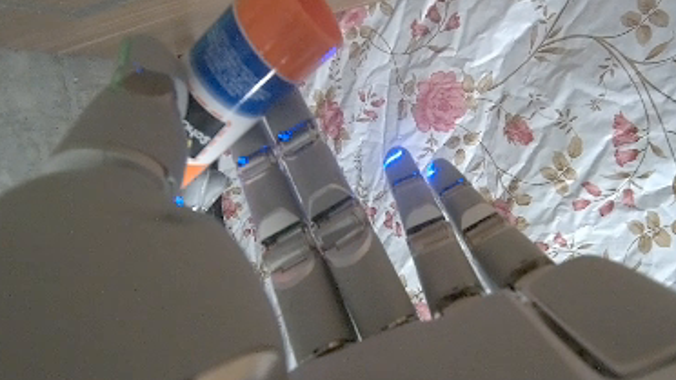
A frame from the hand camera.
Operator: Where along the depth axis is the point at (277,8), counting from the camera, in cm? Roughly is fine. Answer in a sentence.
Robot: In this image, the depth of the point at (277,8) is roughly 11 centimeters.
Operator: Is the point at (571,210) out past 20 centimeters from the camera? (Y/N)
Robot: Y.
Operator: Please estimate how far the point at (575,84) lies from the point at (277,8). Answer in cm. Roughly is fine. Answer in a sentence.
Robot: In the real scene, the point at (575,84) and the point at (277,8) are separated by 48 centimeters, point to point.
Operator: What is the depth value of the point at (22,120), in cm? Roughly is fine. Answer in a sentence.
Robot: Looking through the camera, the point at (22,120) is about 70 centimeters away.
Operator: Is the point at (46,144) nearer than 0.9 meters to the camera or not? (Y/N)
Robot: Y.
